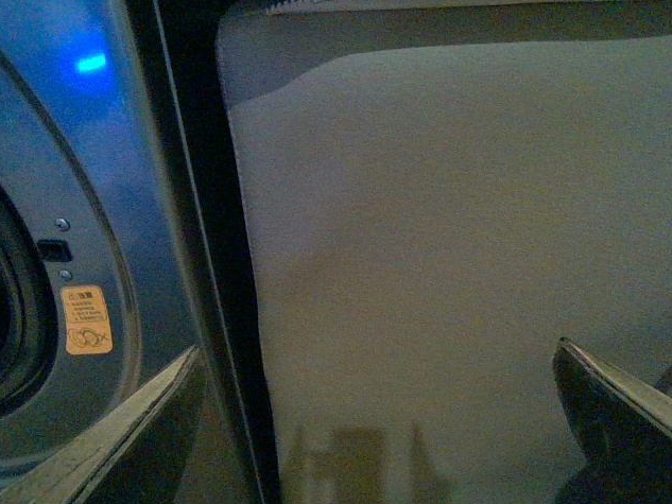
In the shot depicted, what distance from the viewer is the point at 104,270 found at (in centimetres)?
27.9

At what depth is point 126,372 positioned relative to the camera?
325 millimetres

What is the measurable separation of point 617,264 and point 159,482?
11.58 inches

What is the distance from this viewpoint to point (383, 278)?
288mm

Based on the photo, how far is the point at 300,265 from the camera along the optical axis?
288 mm

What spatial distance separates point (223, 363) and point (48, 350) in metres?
0.14

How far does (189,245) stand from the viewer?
0.27 m

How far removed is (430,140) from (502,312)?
137 mm

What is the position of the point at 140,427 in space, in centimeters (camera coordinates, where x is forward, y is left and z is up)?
(7.1, 3.3, -3.0)

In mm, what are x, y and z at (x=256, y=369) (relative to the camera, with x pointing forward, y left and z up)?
(366, 69, -102)

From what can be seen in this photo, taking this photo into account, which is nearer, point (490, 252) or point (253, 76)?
point (253, 76)

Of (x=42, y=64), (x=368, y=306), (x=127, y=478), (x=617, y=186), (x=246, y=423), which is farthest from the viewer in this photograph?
(x=246, y=423)

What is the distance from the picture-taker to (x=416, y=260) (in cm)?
27.9

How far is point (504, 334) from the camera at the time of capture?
30.8cm

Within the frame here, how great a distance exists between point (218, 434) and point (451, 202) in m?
0.27

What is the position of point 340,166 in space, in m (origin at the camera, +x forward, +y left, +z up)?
(0.249, -0.002, 0.050)

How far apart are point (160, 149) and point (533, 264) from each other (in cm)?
24.0

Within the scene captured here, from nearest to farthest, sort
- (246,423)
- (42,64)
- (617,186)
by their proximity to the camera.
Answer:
(42,64)
(617,186)
(246,423)

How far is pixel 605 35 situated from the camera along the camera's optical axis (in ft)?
0.68

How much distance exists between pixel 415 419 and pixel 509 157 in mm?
234

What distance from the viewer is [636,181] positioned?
0.803 ft

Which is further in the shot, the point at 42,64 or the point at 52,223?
the point at 52,223

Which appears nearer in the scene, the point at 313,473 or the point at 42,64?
the point at 42,64
